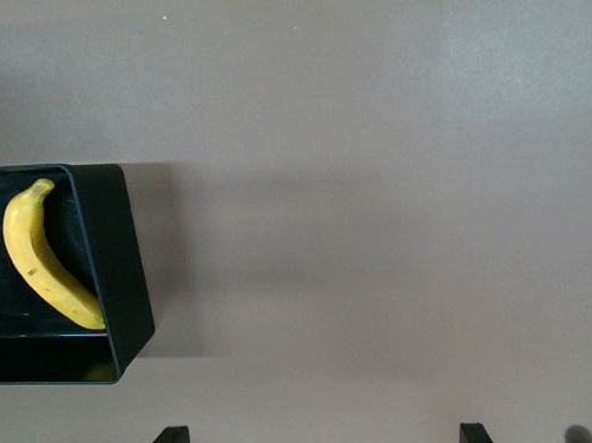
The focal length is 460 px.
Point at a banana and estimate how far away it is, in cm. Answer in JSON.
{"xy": [34, 258], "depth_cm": 52.5}
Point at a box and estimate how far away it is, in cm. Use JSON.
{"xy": [28, 343], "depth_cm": 60.0}
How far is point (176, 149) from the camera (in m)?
0.520
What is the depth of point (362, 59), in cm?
47.5
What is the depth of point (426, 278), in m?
0.543
